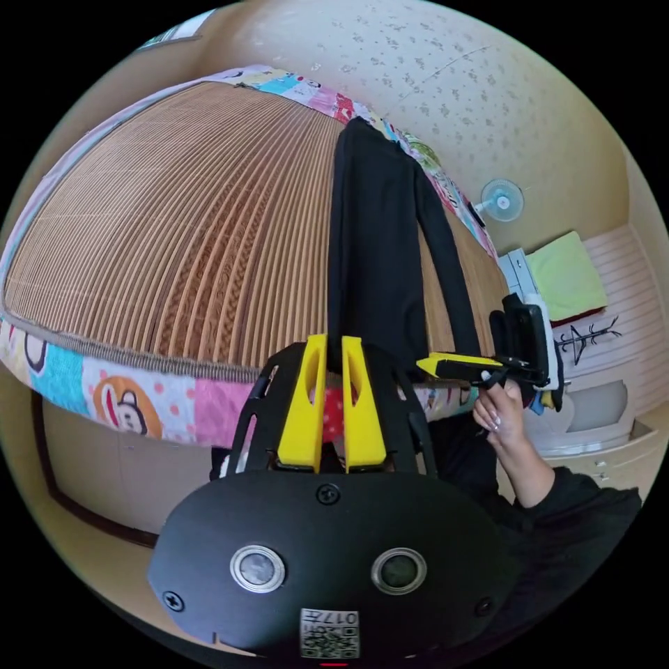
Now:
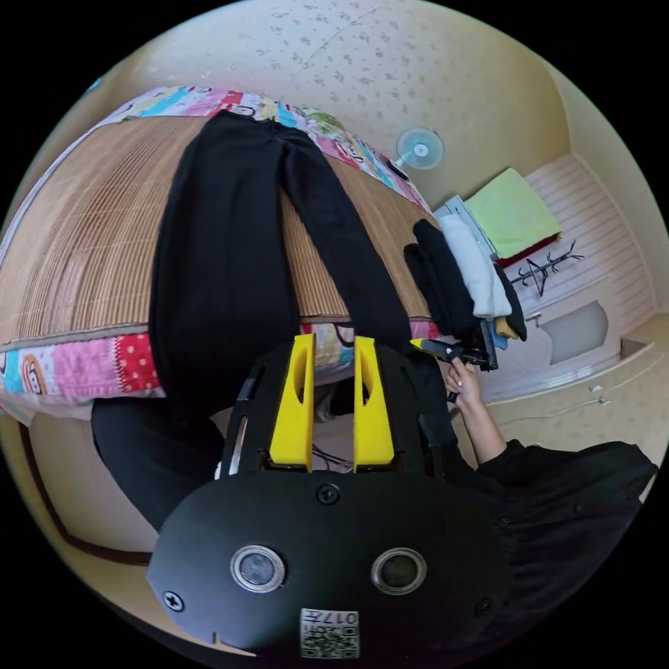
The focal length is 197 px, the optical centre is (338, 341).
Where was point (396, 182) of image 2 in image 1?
[477, 231]
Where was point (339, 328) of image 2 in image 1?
[460, 392]
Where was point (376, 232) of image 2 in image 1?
[474, 295]
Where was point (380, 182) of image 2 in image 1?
[470, 233]
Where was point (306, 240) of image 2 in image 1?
[445, 305]
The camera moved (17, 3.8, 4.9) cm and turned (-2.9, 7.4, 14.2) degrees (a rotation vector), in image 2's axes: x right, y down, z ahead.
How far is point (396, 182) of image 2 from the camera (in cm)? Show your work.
Same point in image 1: (477, 231)
Lens distortion: too large to triangulate
Depth by eye ≈ 78.5 cm
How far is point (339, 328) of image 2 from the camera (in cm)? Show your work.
Same point in image 1: (460, 392)
Lens distortion: too large to triangulate
Depth by eye ≈ 25.1 cm
